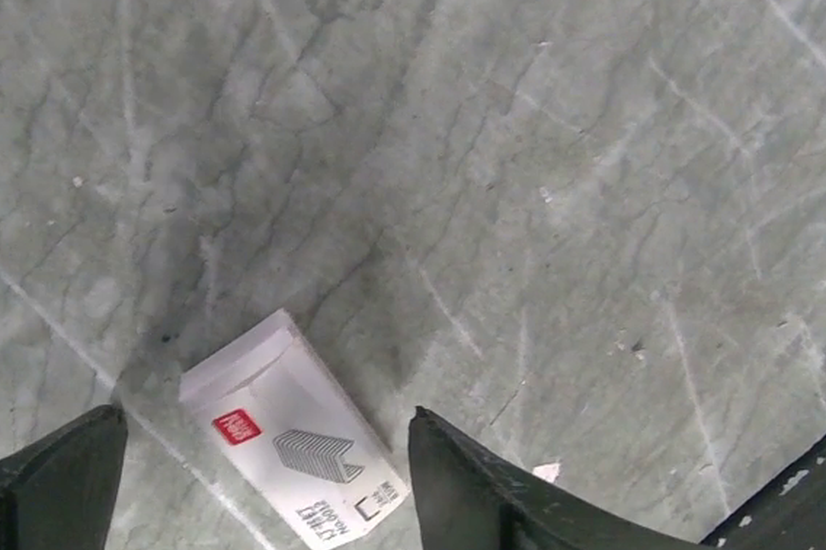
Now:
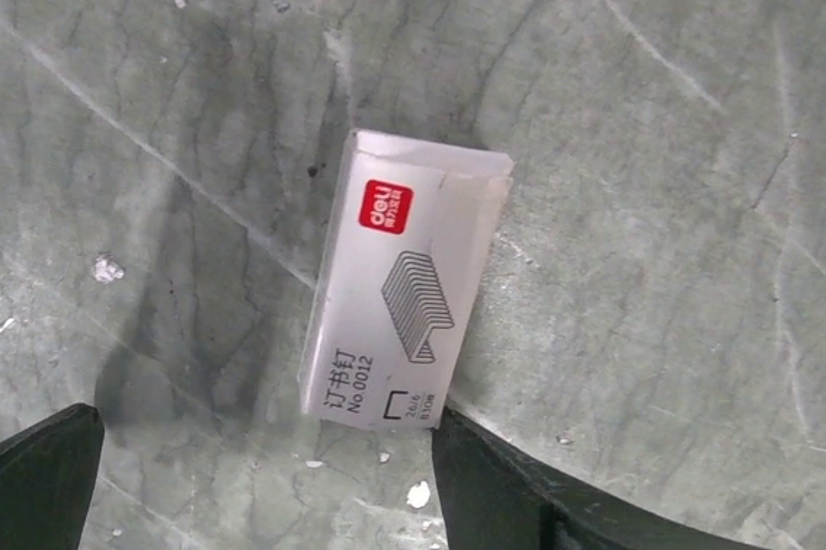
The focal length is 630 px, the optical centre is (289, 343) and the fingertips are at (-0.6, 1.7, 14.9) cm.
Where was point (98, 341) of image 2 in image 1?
out of view
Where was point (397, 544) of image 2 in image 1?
out of view
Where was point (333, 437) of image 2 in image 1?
[138, 546]
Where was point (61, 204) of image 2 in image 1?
out of view
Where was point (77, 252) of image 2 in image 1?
out of view
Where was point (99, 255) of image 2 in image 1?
out of view
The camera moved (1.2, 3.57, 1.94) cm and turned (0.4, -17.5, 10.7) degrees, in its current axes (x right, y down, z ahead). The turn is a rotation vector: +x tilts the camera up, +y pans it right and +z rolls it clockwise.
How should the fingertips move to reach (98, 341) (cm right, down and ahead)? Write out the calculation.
Same point in image 1: out of view, so can't triangulate
Depth ≈ 14.6 cm
Right of the camera = (x - centre x) * depth / focal length = (98 - 289) * 14.6 / 630 = -4.4 cm
Down from the camera = (y - centre y) * depth / focal length = (341 - 343) * 14.6 / 630 = 0.0 cm
Offset = (right, down, depth) - fingertips = (-4.4, 0.0, 14.6) - (-0.6, 1.7, 14.9) = (-3.8, -1.7, -0.3) cm
Between the fingers? maybe
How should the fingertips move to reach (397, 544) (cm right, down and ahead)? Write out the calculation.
Same point in image 1: out of view, so can't triangulate
Depth ≈ 17.0 cm
Right of the camera = (x - centre x) * depth / focal length = (397 - 289) * 17.0 / 630 = 2.9 cm
Down from the camera = (y - centre y) * depth / focal length = (544 - 343) * 17.0 / 630 = 5.4 cm
Offset = (right, down, depth) - fingertips = (2.9, 5.4, 17.0) - (-0.6, 1.7, 14.9) = (3.5, 3.7, 2.1) cm
Between the fingers? no
